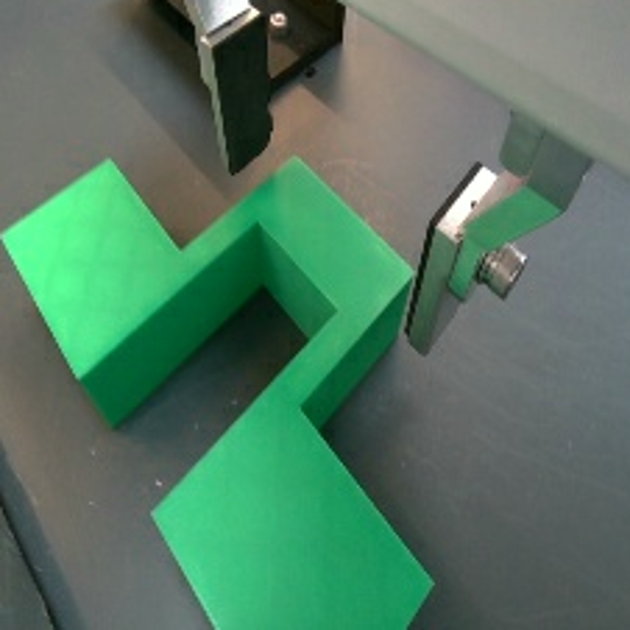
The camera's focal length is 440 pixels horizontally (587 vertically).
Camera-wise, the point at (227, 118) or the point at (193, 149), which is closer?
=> point at (227, 118)
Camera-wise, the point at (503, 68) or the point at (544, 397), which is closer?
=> point at (503, 68)
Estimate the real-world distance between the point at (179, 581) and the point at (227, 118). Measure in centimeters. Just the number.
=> 12.1
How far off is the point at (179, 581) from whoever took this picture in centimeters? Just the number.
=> 13.4
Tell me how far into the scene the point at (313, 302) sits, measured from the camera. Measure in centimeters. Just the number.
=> 15.4
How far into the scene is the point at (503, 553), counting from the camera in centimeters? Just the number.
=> 14.1
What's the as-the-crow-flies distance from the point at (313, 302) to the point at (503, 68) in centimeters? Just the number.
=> 9.6
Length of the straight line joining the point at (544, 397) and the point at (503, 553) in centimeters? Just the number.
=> 4.9
